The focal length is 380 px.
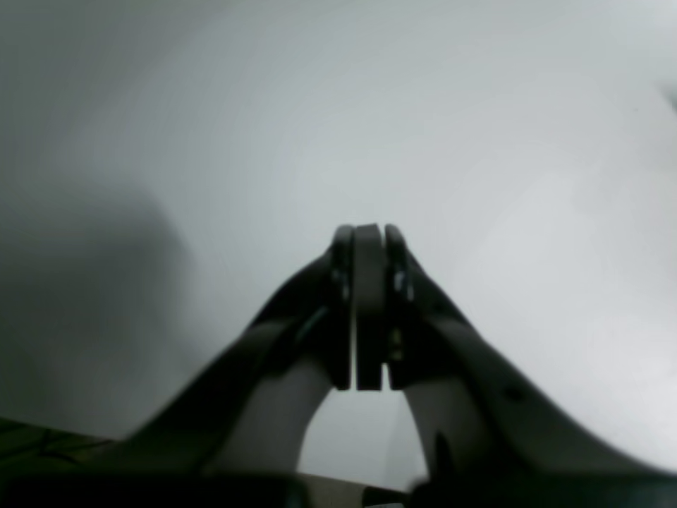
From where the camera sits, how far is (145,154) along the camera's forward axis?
289 millimetres

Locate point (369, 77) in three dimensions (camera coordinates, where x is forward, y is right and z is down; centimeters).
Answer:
(27.0, 2.2, -12.4)

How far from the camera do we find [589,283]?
211 millimetres

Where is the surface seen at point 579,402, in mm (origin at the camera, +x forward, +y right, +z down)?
(199, 131, 81)

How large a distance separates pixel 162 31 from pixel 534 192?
303 millimetres

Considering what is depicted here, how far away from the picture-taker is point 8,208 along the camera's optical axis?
30.0cm

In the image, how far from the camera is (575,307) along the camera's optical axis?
0.210 metres

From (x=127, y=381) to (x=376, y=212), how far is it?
19.4 cm

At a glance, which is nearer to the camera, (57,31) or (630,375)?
(630,375)

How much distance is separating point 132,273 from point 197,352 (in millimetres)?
74

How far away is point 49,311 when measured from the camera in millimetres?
274

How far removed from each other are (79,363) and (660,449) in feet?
1.141

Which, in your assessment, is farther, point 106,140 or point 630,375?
point 106,140

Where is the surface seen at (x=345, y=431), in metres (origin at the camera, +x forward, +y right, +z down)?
(0.224, 0.004, 0.104)

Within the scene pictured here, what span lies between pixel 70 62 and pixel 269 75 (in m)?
0.171

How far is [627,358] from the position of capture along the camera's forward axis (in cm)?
19.8

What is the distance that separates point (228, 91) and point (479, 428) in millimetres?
291

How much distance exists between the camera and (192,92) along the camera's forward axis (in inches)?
11.51

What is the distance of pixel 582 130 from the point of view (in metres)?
0.231

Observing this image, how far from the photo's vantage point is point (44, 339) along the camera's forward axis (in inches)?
10.62
